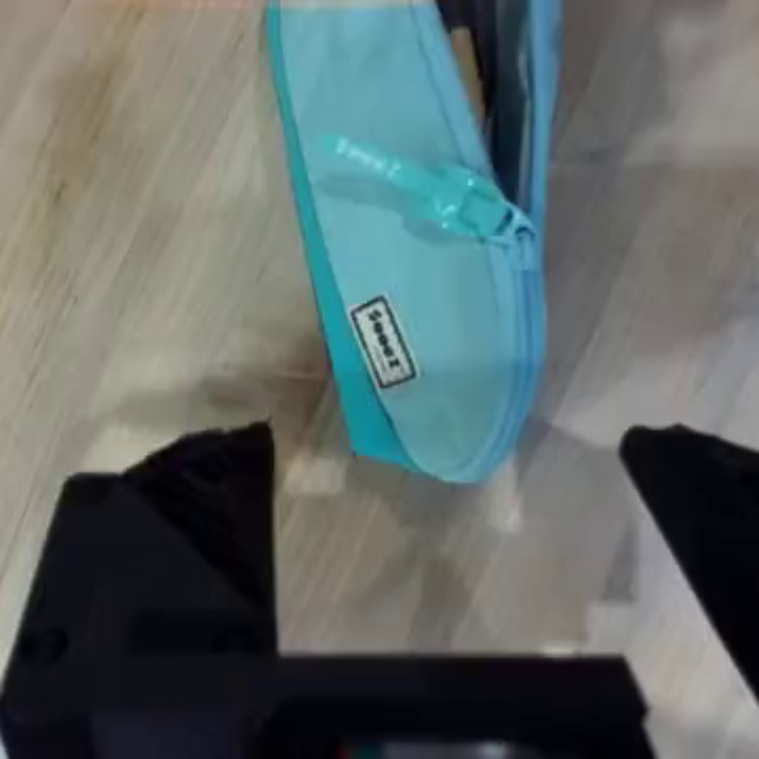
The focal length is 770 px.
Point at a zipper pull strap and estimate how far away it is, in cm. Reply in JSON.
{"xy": [458, 199], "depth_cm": 23.2}
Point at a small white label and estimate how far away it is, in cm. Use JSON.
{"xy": [382, 344], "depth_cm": 28.2}
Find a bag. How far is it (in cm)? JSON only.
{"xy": [416, 188], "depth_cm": 24.2}
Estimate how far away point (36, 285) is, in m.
0.342
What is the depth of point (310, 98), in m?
0.294
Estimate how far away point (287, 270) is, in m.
0.335
